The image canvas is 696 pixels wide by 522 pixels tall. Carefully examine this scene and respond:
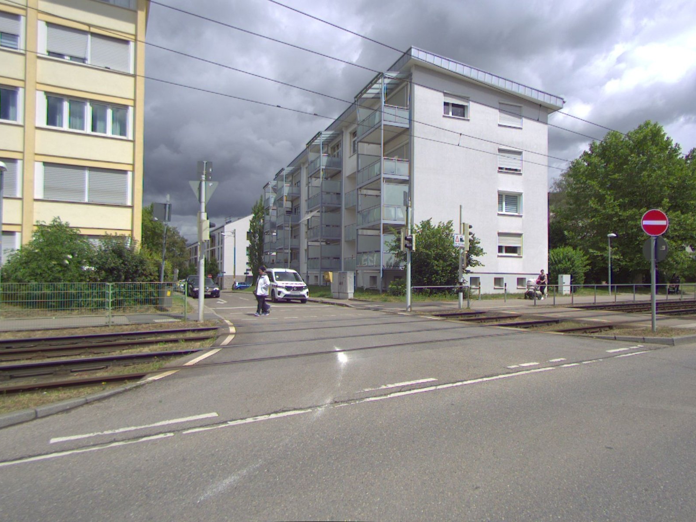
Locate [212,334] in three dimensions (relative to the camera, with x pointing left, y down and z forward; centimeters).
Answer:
(292, 153, 911)

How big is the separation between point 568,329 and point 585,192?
32899 mm

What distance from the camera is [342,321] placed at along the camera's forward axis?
11489 mm

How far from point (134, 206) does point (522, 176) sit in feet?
78.0

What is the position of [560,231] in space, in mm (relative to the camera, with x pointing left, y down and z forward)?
(-18635, -2531, 38845)

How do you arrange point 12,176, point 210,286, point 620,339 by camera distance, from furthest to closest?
point 210,286, point 12,176, point 620,339

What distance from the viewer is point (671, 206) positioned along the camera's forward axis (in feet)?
114

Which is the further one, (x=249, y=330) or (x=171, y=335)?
(x=249, y=330)

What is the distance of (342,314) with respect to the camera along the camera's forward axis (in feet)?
43.7

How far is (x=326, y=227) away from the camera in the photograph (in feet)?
118

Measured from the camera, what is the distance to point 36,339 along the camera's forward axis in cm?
863

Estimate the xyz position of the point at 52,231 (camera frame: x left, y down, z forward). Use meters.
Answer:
(9.15, -0.89, 12.81)

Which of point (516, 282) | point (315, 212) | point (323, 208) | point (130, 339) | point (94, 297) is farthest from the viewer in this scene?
point (315, 212)

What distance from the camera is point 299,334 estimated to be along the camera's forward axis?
9125mm

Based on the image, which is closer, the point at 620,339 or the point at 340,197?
the point at 620,339

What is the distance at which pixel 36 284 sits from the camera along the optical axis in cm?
1233

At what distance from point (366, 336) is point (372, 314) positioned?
14.1 feet

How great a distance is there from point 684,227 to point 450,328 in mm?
31451

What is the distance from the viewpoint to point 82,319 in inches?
435

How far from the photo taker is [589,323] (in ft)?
40.0

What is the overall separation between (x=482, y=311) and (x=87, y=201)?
1594cm

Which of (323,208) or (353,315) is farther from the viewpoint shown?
(323,208)

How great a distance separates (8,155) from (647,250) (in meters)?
42.9
